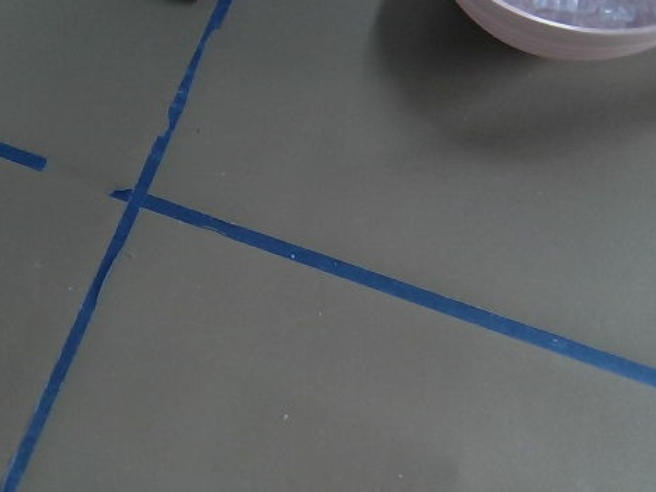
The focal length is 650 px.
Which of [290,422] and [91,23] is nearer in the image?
[290,422]

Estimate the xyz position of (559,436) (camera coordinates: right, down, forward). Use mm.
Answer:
(130, 107, 371)

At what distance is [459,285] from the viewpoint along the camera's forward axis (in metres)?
0.394

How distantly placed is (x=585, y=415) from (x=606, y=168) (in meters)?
0.148

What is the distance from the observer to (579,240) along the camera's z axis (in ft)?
1.287

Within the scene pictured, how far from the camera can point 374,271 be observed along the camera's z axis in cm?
40.1

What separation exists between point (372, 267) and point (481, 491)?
0.463 feet

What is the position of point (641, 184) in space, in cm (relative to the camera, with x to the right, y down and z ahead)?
(19.0, -3.8, 39.6)

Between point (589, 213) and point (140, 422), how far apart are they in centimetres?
30.0

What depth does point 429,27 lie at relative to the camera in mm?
431

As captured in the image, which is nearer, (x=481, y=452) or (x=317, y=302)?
(x=481, y=452)

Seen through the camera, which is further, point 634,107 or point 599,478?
point 634,107

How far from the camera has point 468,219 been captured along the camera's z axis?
40.2 cm

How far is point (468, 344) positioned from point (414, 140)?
13.2 centimetres

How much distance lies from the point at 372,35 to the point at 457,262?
164 mm

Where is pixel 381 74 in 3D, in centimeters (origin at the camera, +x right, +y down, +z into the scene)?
(3.6, -11.4, 42.7)

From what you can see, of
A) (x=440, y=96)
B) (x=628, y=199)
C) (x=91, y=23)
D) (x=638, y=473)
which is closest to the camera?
(x=638, y=473)

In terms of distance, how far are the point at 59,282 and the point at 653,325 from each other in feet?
1.198

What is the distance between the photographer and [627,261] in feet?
1.270

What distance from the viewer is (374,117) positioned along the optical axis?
1.384ft

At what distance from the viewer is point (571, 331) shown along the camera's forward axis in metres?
0.382

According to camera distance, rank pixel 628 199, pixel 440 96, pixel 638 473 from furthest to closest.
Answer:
1. pixel 440 96
2. pixel 628 199
3. pixel 638 473

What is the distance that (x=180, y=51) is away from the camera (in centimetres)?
44.6
